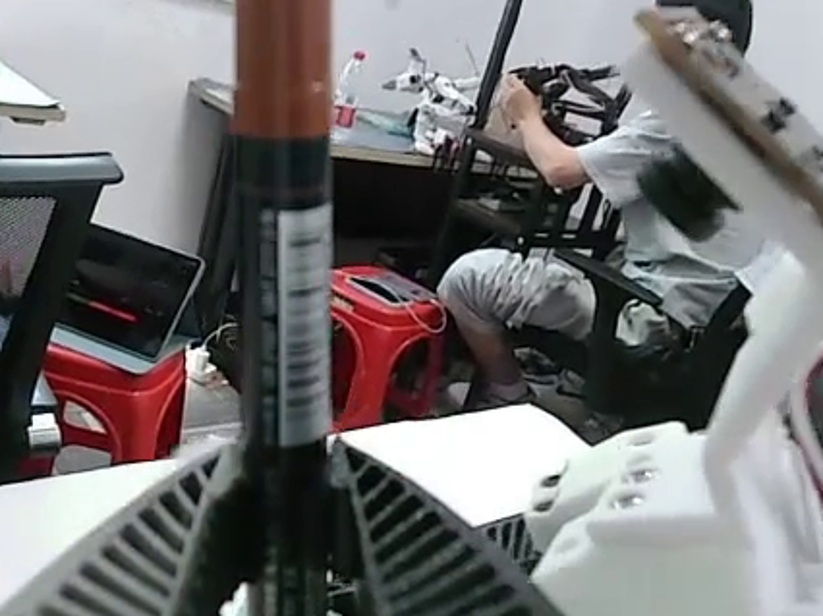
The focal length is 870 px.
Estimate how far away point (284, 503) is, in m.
0.117
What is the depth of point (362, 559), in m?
0.104
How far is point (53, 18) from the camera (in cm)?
214.5
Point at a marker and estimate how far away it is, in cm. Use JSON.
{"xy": [283, 105], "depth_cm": 10.1}
